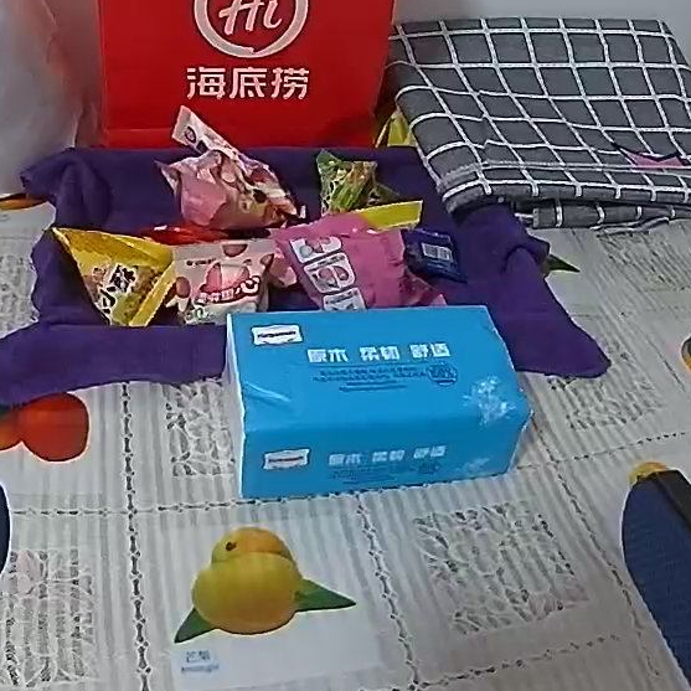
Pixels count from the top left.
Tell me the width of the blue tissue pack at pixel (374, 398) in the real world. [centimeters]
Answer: Just about 10.0cm.
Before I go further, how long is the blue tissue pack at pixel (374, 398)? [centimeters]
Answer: Roughly 15.3cm.
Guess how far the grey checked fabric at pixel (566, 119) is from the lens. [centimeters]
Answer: It's 67.4cm away.
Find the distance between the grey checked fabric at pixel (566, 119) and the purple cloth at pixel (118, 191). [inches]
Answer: I'd say 16.0in.
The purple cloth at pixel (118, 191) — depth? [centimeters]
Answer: Close to 58.9cm.
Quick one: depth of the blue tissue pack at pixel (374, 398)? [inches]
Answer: About 15.2in.
